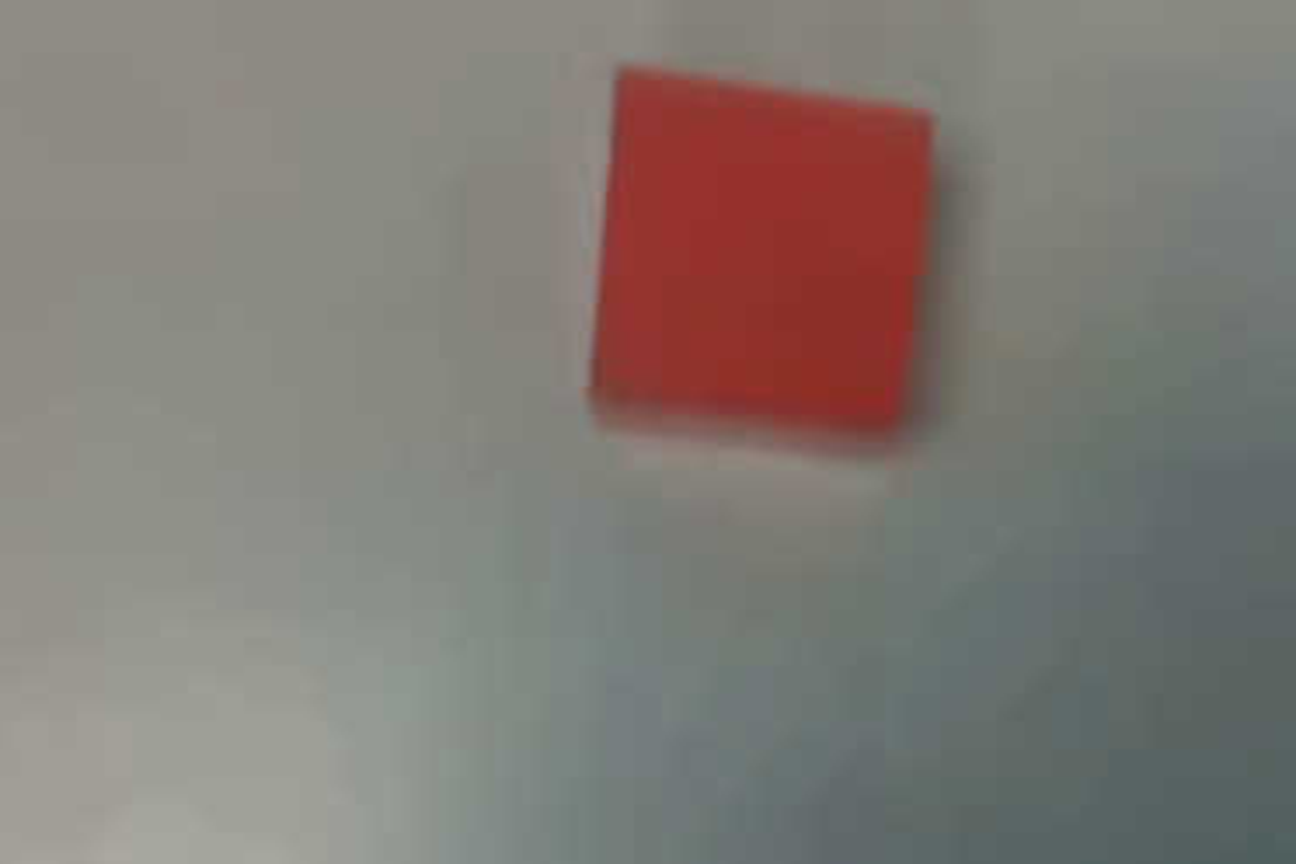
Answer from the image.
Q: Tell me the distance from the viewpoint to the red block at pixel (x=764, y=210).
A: ~26.6 centimeters
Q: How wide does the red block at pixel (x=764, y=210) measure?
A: ~4.0 centimeters
